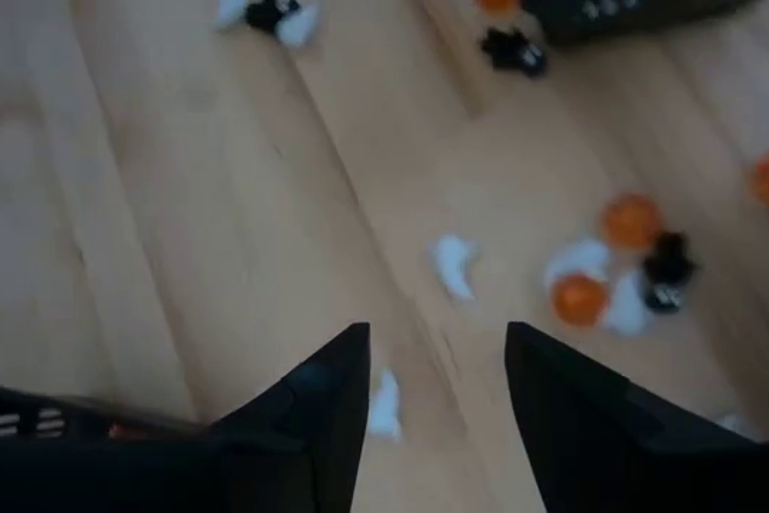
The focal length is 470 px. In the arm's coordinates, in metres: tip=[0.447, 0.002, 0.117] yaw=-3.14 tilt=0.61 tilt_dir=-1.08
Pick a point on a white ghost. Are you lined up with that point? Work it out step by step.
White ghost: pixel (453, 266)
Going straight down, the gripper lands at: (495, 337)
Error right in the picture ≈ -0.018 m
Error up in the picture ≈ 0.034 m
Picture right, in the arm's axes = (cos(yaw), sin(yaw)) = (cos(-3.14), sin(-3.14)) = (-1.000, -0.002)
Picture up, in the arm's axes = (-sin(yaw), cos(yaw)) = (0.002, -1.000)
Move = error right * picture right + error up * picture up = -0.018 * (-1.000, -0.002) + 0.034 * (0.002, -1.000) = (0.018, -0.034) m
New position = tip + move = (0.447, 0.002) + (0.018, -0.034) = (0.465, -0.032) m
Distance to move = sqrt(0.018^2 + (-0.034)^2) = 0.038 m
Lined up (within 0.02 m)? 0.038 >= 0.02, so no
